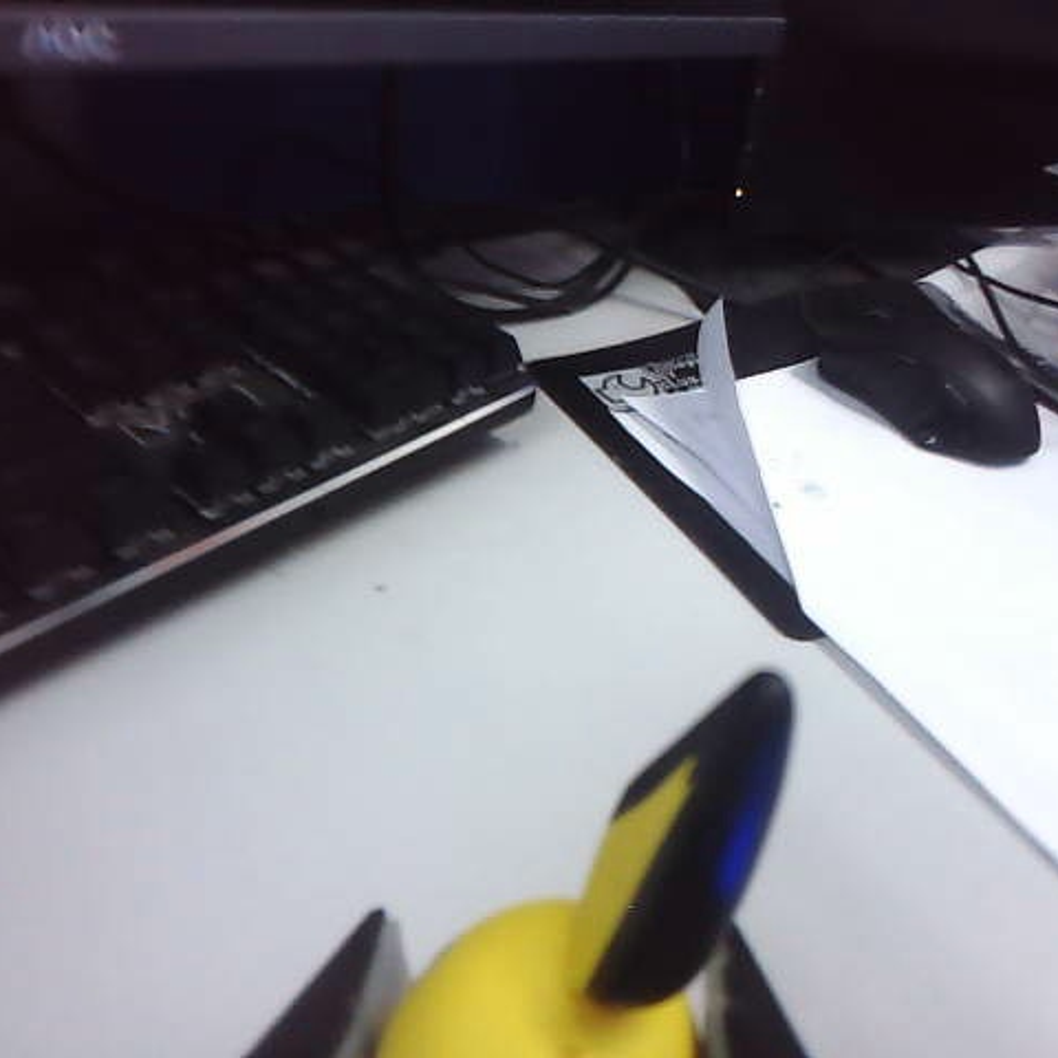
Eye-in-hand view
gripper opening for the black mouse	5.7 centimetres
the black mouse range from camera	44.4 centimetres
